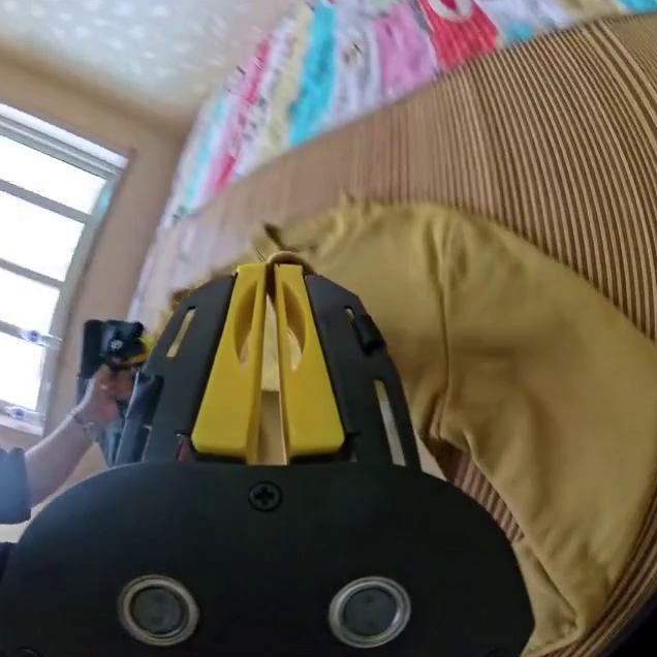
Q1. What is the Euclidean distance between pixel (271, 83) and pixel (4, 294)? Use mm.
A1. Approximately 1995 millimeters.

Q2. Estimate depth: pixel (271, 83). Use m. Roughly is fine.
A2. It's about 0.64 meters away.

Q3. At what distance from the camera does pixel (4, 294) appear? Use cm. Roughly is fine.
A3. It's roughly 104 centimeters from the lens.

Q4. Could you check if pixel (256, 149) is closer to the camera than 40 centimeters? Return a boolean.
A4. False

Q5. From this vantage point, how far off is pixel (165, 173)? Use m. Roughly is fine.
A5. 1.50 meters or so.

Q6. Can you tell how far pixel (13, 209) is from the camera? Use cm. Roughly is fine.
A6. It's 98 centimeters away.

